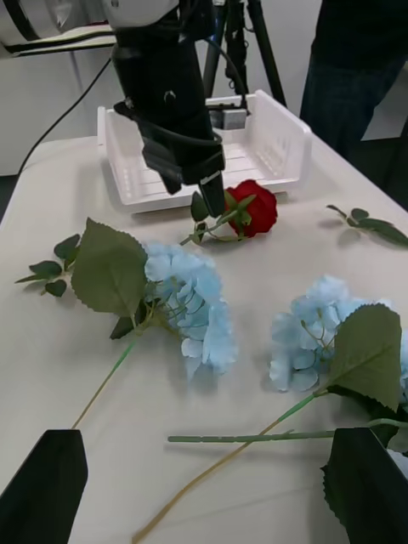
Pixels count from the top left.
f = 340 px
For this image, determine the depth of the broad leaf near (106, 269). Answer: 34.3cm
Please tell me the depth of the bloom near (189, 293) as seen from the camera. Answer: 36.3cm
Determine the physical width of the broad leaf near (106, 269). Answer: 7.4cm
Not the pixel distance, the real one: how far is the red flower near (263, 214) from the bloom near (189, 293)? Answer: 22.6cm
